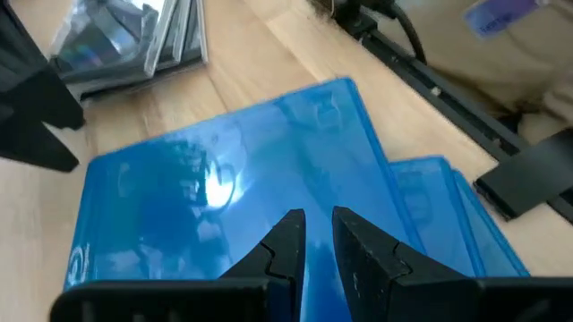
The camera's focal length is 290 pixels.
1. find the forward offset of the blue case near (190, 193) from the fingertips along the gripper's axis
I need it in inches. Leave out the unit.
1.4
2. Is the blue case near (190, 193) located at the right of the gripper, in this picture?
no
